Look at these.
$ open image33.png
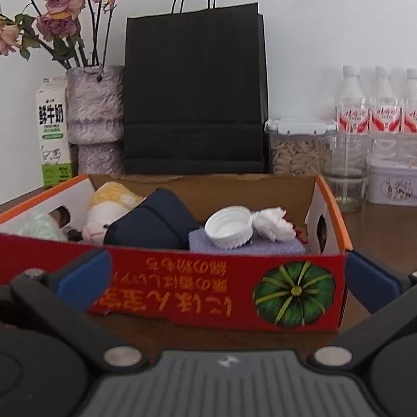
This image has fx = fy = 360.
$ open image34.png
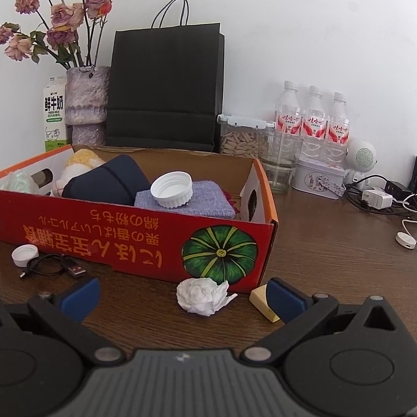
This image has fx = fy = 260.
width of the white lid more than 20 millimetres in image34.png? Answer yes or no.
yes
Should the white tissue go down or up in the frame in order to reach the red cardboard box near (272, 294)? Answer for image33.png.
down
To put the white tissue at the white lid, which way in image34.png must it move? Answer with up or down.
up
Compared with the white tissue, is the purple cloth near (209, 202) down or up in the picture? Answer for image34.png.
up
